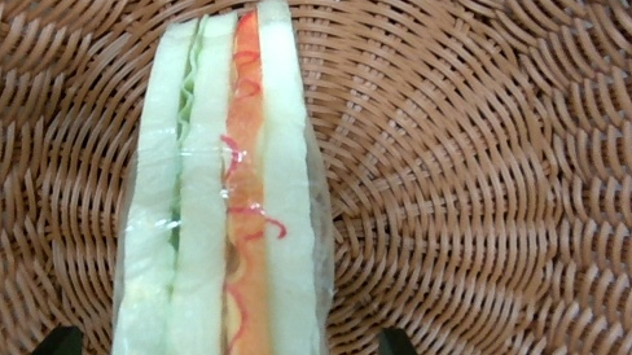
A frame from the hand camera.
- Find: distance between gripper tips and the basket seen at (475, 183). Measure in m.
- 0.113 meters.
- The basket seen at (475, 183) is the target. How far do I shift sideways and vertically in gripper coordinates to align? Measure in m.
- 0.094 meters right, 0.042 meters up.
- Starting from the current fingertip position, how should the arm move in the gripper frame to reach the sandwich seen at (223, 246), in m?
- 0.000 meters left, 0.040 meters up, 0.032 meters back.
